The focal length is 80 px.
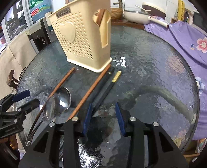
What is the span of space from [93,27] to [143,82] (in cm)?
14.5

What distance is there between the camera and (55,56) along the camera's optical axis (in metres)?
0.27

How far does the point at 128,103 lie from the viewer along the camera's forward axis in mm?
134

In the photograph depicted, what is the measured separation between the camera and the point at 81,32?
11.4 cm

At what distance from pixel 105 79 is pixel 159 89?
12.4cm

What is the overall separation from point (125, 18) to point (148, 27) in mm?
336

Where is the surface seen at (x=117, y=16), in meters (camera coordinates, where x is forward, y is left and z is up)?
(0.581, -0.149, 0.684)

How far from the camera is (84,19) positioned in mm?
88

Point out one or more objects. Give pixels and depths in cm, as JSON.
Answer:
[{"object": "black chopsticks", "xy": [107, 90], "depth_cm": 15.4}]

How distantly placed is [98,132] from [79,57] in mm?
164

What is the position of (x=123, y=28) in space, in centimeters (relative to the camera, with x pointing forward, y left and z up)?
(41.0, -12.9, 34.9)

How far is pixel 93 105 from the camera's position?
13.9 centimetres

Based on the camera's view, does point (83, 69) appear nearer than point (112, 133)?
No

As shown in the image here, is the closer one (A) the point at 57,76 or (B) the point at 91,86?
(B) the point at 91,86

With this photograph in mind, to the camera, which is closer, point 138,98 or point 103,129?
point 103,129

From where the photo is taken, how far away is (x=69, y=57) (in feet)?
0.70

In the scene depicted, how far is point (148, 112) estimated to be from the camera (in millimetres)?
119

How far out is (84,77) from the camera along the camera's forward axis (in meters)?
0.18
